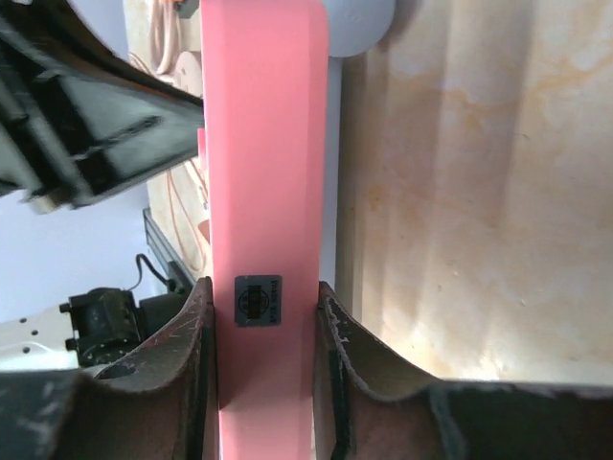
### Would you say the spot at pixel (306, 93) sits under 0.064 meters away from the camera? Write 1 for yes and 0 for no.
0

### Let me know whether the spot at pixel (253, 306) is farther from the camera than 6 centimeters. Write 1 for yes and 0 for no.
1

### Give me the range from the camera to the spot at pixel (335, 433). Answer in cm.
8.0

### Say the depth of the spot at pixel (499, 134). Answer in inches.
5.2

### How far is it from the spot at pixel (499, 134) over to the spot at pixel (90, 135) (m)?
0.179

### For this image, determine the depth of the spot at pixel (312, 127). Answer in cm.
10.5

